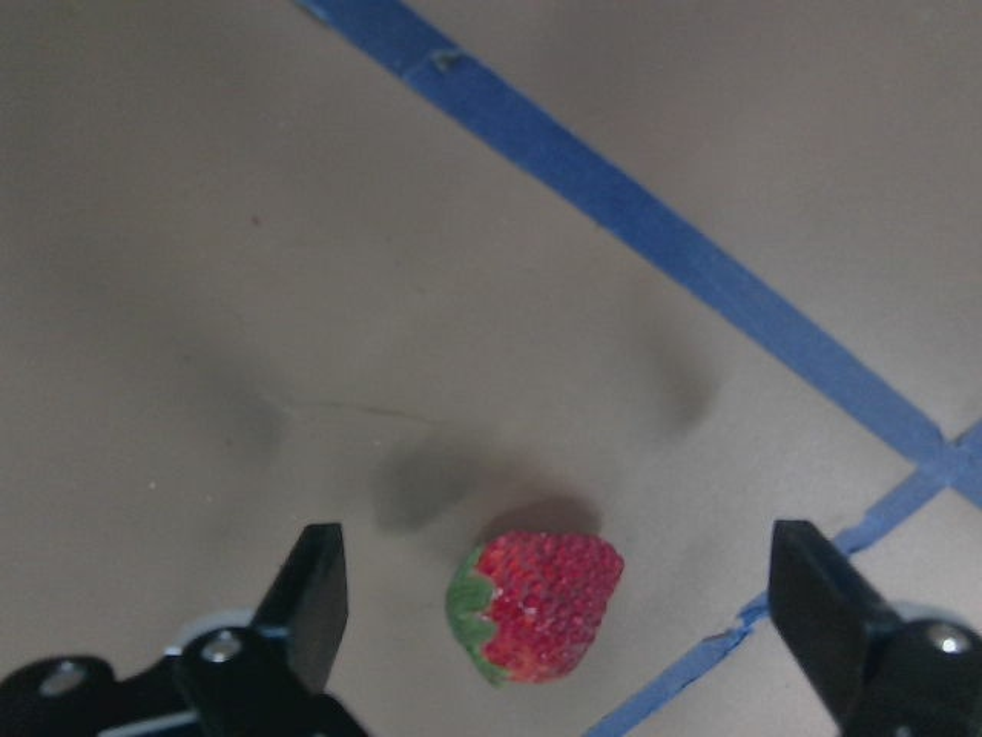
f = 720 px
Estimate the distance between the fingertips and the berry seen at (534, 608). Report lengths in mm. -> 20
